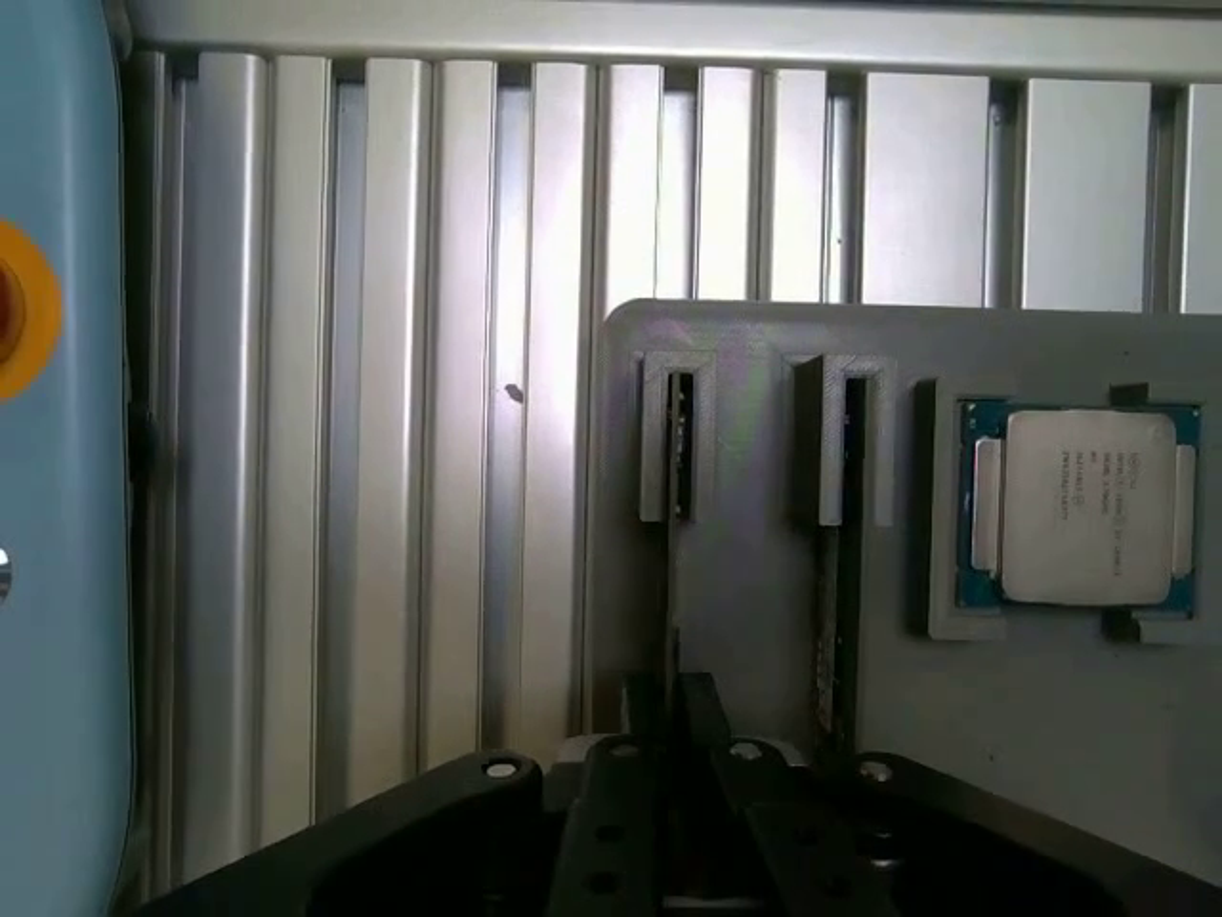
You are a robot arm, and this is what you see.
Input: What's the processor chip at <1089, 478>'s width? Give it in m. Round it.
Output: 0.04 m
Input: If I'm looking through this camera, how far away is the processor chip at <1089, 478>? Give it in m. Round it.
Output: 0.16 m
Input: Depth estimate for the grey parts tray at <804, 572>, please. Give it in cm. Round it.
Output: 17 cm
